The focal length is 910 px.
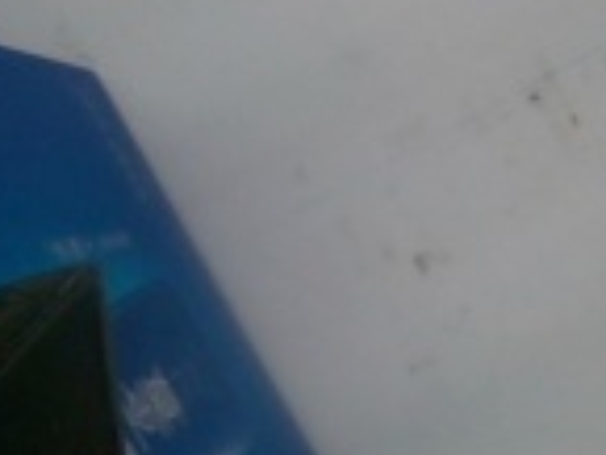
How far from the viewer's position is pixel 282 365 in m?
0.366

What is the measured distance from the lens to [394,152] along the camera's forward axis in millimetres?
350

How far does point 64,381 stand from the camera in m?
0.090

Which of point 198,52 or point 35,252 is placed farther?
point 198,52

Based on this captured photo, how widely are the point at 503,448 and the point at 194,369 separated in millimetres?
130

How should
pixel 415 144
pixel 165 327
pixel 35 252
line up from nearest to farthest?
pixel 35 252, pixel 165 327, pixel 415 144

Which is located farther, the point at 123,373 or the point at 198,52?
the point at 198,52

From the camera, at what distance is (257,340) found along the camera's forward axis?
367 millimetres

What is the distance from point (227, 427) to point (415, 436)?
8.9 centimetres

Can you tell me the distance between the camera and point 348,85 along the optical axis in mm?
352

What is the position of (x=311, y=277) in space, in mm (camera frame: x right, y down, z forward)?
(4, 20, 361)

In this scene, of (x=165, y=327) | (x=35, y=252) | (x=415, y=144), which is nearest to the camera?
(x=35, y=252)

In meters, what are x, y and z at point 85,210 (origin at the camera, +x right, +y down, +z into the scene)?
(-0.066, -0.005, 0.295)

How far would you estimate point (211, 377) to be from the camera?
312mm

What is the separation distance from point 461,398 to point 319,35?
5.98 inches

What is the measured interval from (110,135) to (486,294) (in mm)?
154

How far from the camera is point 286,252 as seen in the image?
14.25 inches

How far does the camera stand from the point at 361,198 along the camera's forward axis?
1.161 ft

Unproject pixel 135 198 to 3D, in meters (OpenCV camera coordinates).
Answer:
(-0.059, -0.010, 0.340)

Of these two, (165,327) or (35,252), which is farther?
(165,327)

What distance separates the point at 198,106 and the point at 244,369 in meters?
0.104

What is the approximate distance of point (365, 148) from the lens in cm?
35.2

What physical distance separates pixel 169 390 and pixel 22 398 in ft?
0.659
